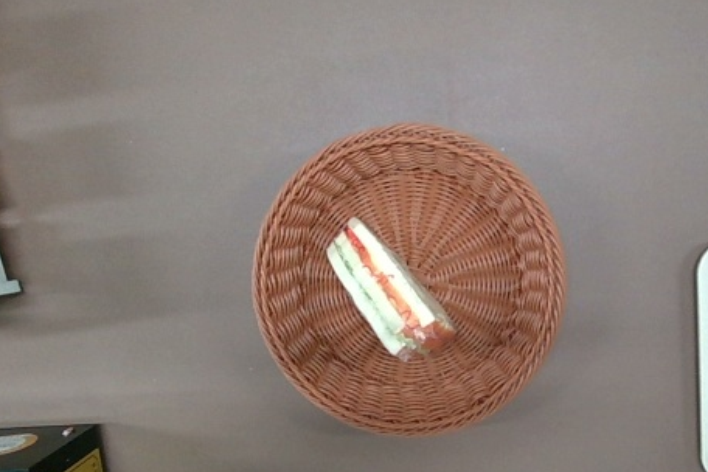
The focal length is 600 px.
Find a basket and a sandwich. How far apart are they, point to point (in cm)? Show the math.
Basket: pixel (502, 208), depth ≈ 58.0 cm
Sandwich: pixel (388, 289), depth ≈ 51.9 cm
Gap in the image plane ≈ 13.2 cm
Depth gap = 58.0 - 51.9 = 6.1 cm
Total distance = sqrt(gap in the image plane^2 + depth gap^2) = sqrt(13.2^2 + 6.1^2) = 14.5 cm
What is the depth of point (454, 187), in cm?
58.8
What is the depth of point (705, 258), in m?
0.609
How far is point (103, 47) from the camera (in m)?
0.575
